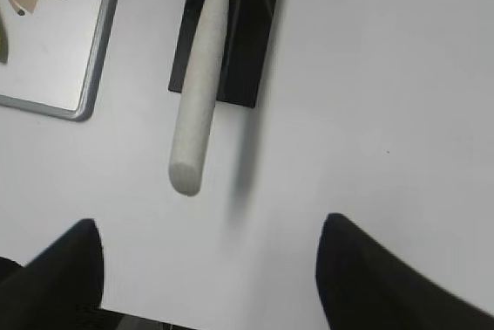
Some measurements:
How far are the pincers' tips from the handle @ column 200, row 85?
5.1 inches
